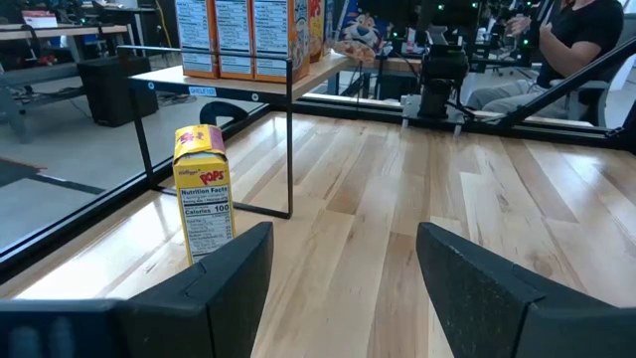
**In a horizontally flipped, selfie-style version of this photo, is the yellow cereal box at (202, 168) on the right or left?
Options: left | right**
right

**If the camera had to face the yellow cereal box at (202, 168) squarely, which way would it rotate, left or right?
Options: left | right**
left

